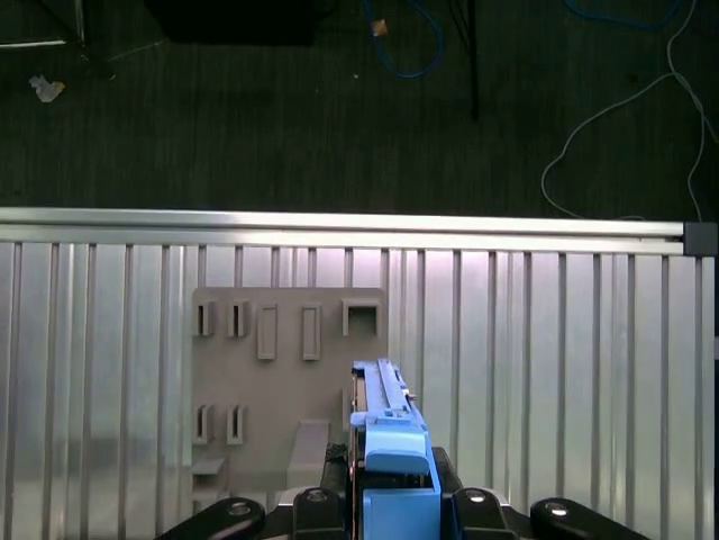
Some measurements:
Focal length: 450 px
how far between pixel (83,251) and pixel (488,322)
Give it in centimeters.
44.8 centimeters.
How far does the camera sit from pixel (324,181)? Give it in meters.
1.315 meters.
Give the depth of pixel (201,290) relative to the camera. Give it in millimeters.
471 millimeters.
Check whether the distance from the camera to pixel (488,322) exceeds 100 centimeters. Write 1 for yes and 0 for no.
0
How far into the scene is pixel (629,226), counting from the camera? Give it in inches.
19.6 inches.
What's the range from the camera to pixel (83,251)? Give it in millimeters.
476 millimeters.
